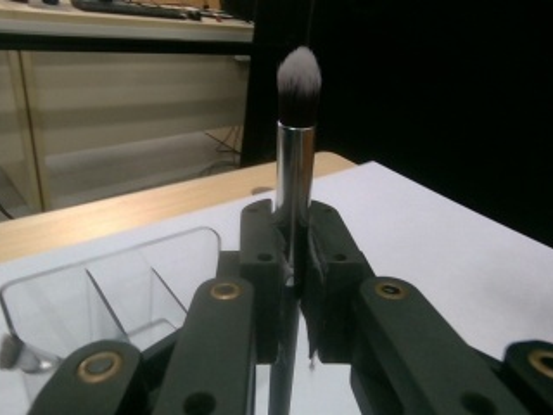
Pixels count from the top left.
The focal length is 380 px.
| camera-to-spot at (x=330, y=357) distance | 3.1 inches. |
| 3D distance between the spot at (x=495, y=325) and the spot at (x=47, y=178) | 59.4 inches. |
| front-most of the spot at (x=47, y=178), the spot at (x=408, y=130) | The spot at (x=408, y=130). |
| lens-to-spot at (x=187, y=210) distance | 19.4 inches. |
